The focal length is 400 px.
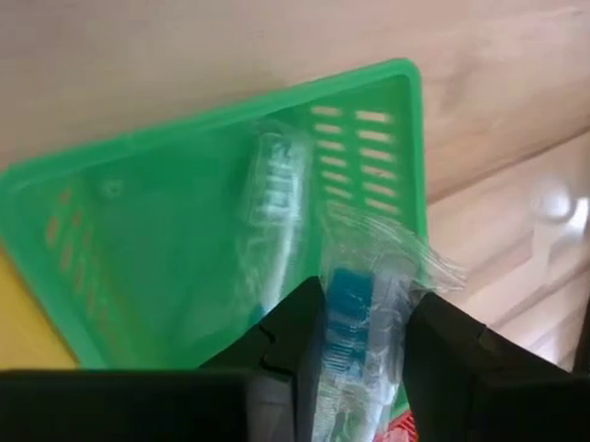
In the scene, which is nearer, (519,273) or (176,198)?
(176,198)

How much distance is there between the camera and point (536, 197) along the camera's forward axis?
0.934 feet

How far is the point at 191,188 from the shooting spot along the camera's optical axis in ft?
0.507

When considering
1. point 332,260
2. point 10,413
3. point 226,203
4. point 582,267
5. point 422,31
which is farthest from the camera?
point 582,267

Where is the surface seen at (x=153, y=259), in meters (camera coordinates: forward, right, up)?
(0.157, -0.054, -0.015)

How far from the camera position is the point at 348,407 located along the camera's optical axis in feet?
0.324

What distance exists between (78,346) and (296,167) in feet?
0.300

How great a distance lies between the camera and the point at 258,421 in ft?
0.136

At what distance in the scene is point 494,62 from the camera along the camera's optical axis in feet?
0.706

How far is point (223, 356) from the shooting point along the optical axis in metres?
0.064

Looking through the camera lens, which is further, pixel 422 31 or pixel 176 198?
pixel 422 31

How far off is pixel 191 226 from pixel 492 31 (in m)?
0.186

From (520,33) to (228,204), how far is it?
0.193m

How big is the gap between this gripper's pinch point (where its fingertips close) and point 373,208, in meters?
0.056

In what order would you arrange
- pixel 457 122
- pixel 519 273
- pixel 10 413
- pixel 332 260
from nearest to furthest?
pixel 10 413 < pixel 332 260 < pixel 457 122 < pixel 519 273

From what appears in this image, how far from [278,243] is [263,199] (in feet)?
0.059

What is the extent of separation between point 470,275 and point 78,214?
24.4 cm

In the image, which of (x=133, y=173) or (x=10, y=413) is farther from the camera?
(x=133, y=173)

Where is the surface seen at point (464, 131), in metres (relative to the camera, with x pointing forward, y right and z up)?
(0.222, 0.097, 0.051)

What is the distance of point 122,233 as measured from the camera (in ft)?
0.485

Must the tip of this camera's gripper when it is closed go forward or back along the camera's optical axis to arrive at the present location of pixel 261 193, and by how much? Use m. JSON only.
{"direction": "forward", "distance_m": 0.045}

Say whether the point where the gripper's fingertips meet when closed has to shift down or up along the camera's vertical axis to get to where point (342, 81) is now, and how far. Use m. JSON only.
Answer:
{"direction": "up", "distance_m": 0.057}

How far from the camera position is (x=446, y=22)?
0.190 meters

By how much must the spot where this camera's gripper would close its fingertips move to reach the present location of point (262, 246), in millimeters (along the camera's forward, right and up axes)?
(51, -32, 10)

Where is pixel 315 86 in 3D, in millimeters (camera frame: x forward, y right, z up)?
(104, 5, 35)

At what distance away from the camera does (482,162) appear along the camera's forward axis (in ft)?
0.785
